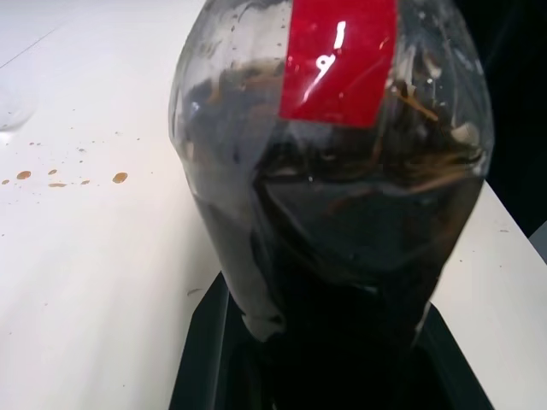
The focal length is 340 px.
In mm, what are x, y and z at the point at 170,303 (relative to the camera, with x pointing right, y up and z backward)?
(-49, -46, -158)

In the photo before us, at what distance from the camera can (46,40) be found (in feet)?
1.35

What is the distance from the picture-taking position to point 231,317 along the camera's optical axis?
0.07m

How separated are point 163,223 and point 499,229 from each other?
7.46 inches

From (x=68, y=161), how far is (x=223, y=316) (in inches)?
8.81

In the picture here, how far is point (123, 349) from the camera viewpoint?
0.473 ft

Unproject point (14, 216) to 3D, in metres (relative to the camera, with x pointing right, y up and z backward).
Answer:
(-0.157, -0.006, -0.200)

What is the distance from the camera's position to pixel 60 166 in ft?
0.76

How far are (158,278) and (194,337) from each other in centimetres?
11.1

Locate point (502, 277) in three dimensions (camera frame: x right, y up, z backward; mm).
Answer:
(118, -37, -171)

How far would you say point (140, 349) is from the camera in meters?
0.14

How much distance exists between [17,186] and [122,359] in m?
0.15

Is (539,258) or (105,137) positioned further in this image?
(105,137)

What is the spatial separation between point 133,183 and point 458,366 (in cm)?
20.4

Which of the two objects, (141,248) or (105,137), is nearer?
(141,248)

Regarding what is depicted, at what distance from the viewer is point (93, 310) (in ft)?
0.51

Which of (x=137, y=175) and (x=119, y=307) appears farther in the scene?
(x=137, y=175)

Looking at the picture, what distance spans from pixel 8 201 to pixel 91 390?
14.5 cm

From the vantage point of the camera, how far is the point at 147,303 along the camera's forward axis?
0.520 ft

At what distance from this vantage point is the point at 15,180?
22.4cm

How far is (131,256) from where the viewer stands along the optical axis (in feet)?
0.58
